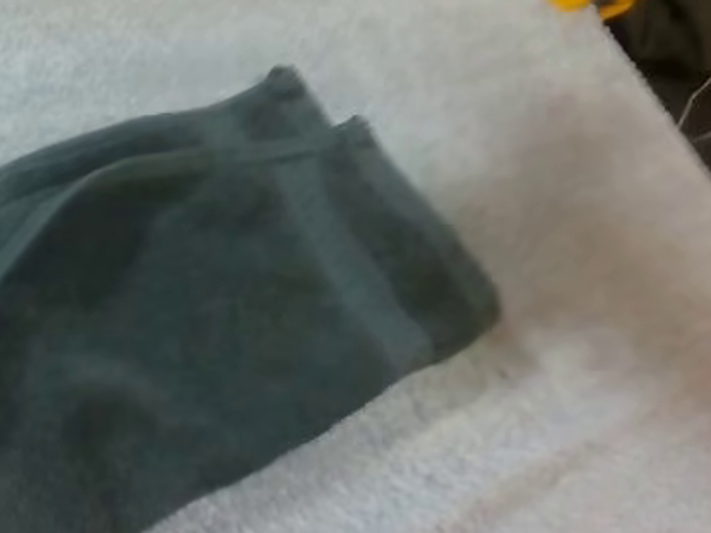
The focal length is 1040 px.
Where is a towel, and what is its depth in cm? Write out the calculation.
Location: (127, 341)
Opposite edges: (8, 164), (210, 491)
Span in pixels = √((210 − 8)² + (491 − 164)²) = 384 px
Actual span ≈ 12.7 cm
Depth = focal length × actual span / span in pixels = 1040 × 12.7 / 384 = 34.4 cm
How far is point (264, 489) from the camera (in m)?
0.354
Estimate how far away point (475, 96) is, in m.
0.514
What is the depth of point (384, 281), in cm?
41.0
